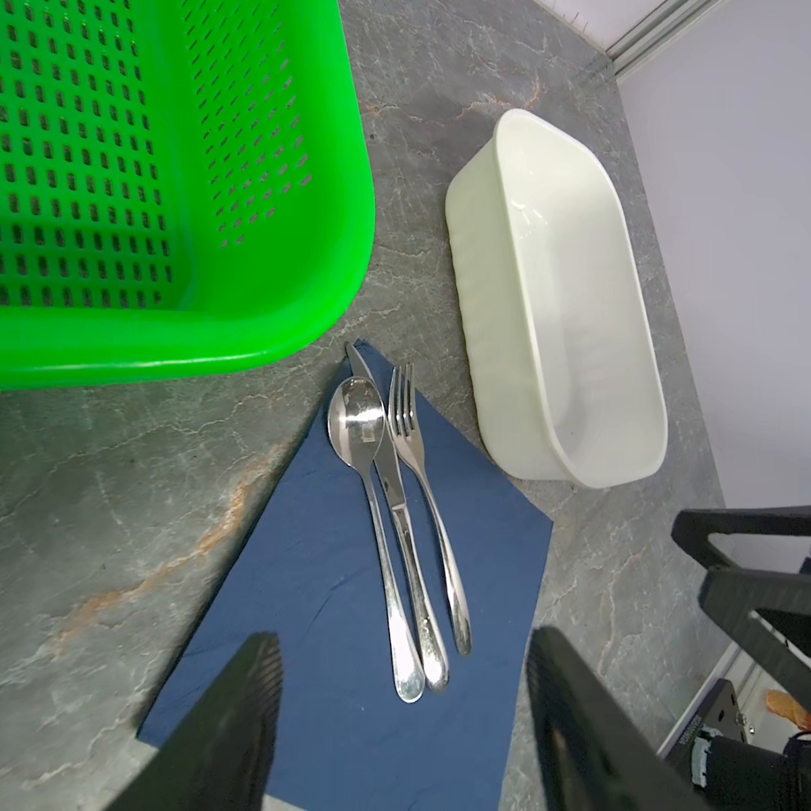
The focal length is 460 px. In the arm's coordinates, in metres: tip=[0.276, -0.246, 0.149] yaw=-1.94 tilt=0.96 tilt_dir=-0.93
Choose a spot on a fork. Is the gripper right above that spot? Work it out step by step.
Fork: pixel (403, 418)
Going straight down, the gripper lands at: (392, 662)
Error right in the image ~ 0.108 m
Error up in the image ~ 0.094 m
Image right, in the arm's axes = (cos(yaw), sin(yaw)) = (cos(-1.94), sin(-1.94)) = (-0.361, -0.933)
Image up, in the arm's axes = (-sin(yaw), cos(yaw)) = (0.933, -0.361)
Move = error right * image right + error up * image up = 0.108 * (-0.361, -0.933) + 0.094 * (0.933, -0.361) = (0.049, -0.135) m
Goal = tip + move = (0.276, -0.246) + (0.049, -0.135) = (0.325, -0.381) m
Length of the move = sqrt(0.049**2 + (-0.135)**2) = 0.144 m
Lined up (within 0.02 m)? 0.144 >= 0.02, so no
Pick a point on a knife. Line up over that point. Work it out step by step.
Knife: pixel (385, 460)
Going straight down, the gripper lands at: (392, 662)
Error right in the image ~ 0.095 m
Error up in the image ~ 0.068 m
Image right, in the arm's axes = (cos(yaw), sin(yaw)) = (cos(-1.94), sin(-1.94)) = (-0.361, -0.933)
Image up, in the arm's axes = (-sin(yaw), cos(yaw)) = (0.933, -0.361)
Move = error right * image right + error up * image up = 0.095 * (-0.361, -0.933) + 0.068 * (0.933, -0.361) = (0.029, -0.113) m
Goal = tip + move = (0.276, -0.246) + (0.029, -0.113) = (0.305, -0.359) m
Length of the move = sqrt(0.029**2 + (-0.113)**2) = 0.117 m
Lined up before moving (within 0.02 m)? 0.117 >= 0.02, so no
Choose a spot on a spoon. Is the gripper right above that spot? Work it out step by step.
Spoon: pixel (358, 420)
Going straight down, the gripper lands at: (392, 662)
Error right in the image ~ 0.075 m, ignoring height (the point only appears left of the landing spot because of the viewpoint)
Error up in the image ~ 0.087 m
Image right, in the arm's axes = (cos(yaw), sin(yaw)) = (cos(-1.94), sin(-1.94)) = (-0.361, -0.933)
Image up, in the arm's axes = (-sin(yaw), cos(yaw)) = (0.933, -0.361)
Move = error right * image right + error up * image up = 0.075 * (-0.361, -0.933) + 0.087 * (0.933, -0.361) = (0.054, -0.101) m
Goal = tip + move = (0.276, -0.246) + (0.054, -0.101) = (0.330, -0.347) m
Length of the move = sqrt(0.054**2 + (-0.101)**2) = 0.115 m
Lined up (within 0.02 m)? 0.115 >= 0.02, so no
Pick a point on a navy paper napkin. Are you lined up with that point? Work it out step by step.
Navy paper napkin: pixel (367, 750)
Going straight down, the gripper lands at: (392, 662)
Error right in the image ~ 0.088 m, ignoring height (the point only appears left of the landing spot because of the viewpoint)
Error up in the image ~ -0.068 m
Image right, in the arm's axes = (cos(yaw), sin(yaw)) = (cos(-1.94), sin(-1.94)) = (-0.361, -0.933)
Image up, in the arm's axes = (-sin(yaw), cos(yaw)) = (0.933, -0.361)
Move = error right * image right + error up * image up = 0.088 * (-0.361, -0.933) + (-0.068) * (0.933, -0.361) = (-0.095, -0.058) m
Goal = tip + move = (0.276, -0.246) + (-0.095, -0.058) = (0.181, -0.304) m
Length of the move = sqrt((-0.095)**2 + (-0.058)**2) = 0.111 m
Lined up (within 0.02 m)? 0.111 >= 0.02, so no
